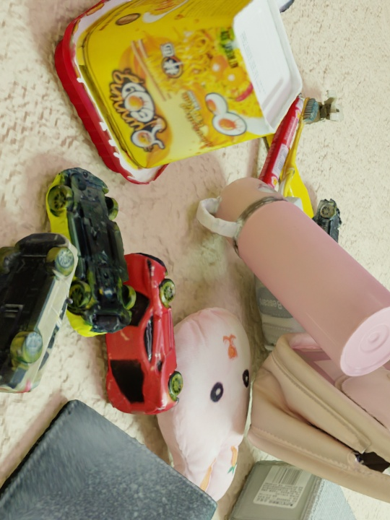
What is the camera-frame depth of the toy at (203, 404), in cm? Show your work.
Opposite edges: (225, 309), (191, 482)
Real size parallel to the image plane ≈ 13.5 cm
Size in the image = sqrt((225 - 191)^2 + (482 - 309)^2) = 176 px
Focal length ≈ 660 px
Depth = focal length * real size / size in the image = 660 * 13.5 / 176 = 50.6 cm
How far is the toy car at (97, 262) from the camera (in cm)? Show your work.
Opposite edges: (74, 167), (107, 333)
Real size parallel to the image plane ≈ 10.4 cm
Size in the image = sqrt((107 - 74)^2 + (333 - 167)^2) = 169 px
Depth = focal length * real size / size in the image = 660 * 10.4 / 169 = 40.6 cm
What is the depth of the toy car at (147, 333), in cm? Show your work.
Opposite edges: (144, 253), (143, 414)
Real size parallel to the image plane ≈ 10.5 cm
Size in the image = sqrt((144 - 143)^2 + (414 - 253)^2) = 161 px
Depth = focal length * real size / size in the image = 660 * 10.5 / 161 = 43.0 cm
